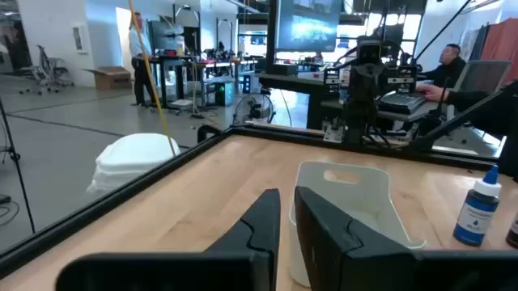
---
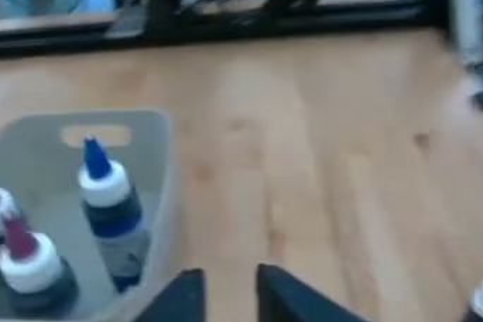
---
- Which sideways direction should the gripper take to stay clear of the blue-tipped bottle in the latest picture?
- Right
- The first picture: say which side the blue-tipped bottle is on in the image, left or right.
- Right
